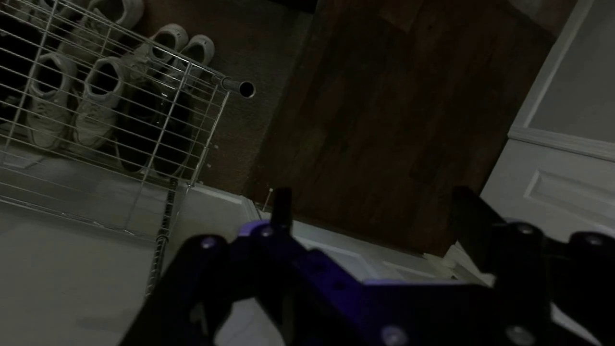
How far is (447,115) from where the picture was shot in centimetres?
150.2

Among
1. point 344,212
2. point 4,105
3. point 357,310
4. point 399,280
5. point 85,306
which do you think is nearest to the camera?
point 357,310

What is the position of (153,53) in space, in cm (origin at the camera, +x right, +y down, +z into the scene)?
(-47.7, -37.1, 107.6)

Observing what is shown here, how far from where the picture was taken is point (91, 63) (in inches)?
39.76

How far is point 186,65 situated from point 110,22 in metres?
0.227

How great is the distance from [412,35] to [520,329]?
1461mm

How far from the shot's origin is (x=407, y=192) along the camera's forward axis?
5.085 ft

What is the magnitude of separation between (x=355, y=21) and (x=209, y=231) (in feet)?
2.966

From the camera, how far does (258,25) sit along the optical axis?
119.9 centimetres

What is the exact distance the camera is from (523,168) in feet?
4.881

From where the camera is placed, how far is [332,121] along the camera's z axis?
137.0cm

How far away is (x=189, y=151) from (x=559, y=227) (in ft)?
4.282

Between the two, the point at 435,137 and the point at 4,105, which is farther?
the point at 435,137

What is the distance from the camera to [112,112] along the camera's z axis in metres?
0.976

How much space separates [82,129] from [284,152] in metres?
0.650

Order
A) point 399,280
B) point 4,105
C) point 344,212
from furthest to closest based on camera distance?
point 344,212, point 399,280, point 4,105

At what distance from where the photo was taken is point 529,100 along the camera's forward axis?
1.577 metres

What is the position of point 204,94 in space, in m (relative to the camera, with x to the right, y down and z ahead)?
(-0.344, -0.264, 1.159)

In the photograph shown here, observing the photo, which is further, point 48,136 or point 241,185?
point 241,185

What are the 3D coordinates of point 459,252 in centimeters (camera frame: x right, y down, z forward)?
(69.9, 36.4, 164.4)

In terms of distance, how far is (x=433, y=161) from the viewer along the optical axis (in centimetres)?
154.4

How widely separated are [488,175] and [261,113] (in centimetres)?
110.5

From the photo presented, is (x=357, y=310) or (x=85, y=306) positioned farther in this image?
(x=85, y=306)
